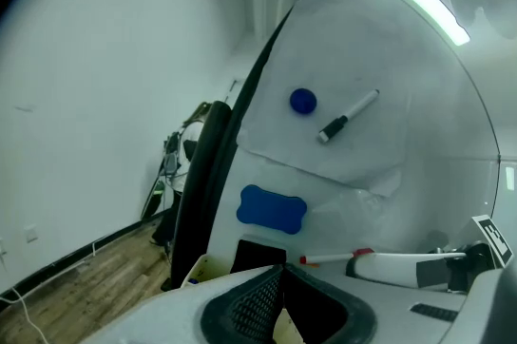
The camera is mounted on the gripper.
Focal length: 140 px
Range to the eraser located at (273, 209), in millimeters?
~146 mm
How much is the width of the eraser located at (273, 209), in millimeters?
~37 mm
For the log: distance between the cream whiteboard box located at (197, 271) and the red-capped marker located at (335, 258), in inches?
~6.7 in
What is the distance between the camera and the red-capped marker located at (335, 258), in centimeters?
~17.0 cm
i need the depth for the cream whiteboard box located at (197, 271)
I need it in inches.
~5.5 in
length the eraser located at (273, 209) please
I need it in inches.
~2.7 in
